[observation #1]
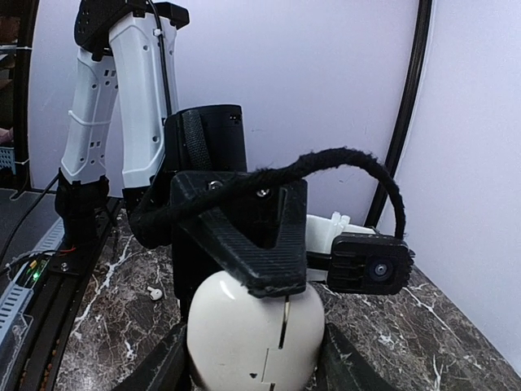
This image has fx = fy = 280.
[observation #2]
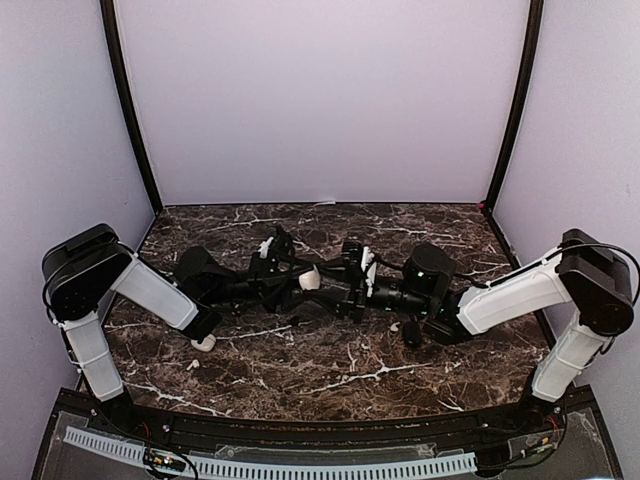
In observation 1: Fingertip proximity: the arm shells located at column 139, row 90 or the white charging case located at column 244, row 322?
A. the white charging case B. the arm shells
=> A
